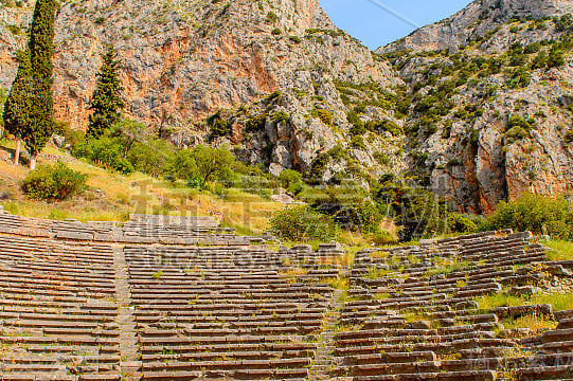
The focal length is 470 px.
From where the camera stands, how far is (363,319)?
1358 centimetres

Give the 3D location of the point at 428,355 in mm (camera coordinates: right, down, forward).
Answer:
(3326, 3864, 10758)

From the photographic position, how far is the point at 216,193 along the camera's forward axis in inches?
1419

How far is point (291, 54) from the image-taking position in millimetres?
70645

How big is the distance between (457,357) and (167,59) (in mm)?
70911

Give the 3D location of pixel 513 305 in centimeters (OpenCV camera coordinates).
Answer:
(616, 313, 1258)

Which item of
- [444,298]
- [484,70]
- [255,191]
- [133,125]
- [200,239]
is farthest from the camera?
[484,70]

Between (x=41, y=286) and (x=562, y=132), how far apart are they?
43977 millimetres

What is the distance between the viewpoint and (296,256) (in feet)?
64.0

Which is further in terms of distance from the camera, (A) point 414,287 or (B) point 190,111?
(B) point 190,111

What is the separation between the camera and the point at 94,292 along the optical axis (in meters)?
15.4

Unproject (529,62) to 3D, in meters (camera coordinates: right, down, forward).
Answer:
(29.99, -15.67, 59.41)

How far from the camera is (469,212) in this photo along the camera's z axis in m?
46.5

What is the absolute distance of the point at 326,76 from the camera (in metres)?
71.0

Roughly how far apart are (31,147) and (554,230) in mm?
30638

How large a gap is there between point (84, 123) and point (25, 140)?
40.6m

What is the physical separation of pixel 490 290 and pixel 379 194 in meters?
37.0

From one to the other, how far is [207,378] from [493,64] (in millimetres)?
66232

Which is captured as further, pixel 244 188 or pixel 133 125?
pixel 133 125

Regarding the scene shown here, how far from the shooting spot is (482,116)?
4794 centimetres

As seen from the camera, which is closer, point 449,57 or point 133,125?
point 133,125

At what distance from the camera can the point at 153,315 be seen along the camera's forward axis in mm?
14287

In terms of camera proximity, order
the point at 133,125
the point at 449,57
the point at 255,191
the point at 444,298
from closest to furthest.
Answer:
1. the point at 444,298
2. the point at 255,191
3. the point at 133,125
4. the point at 449,57
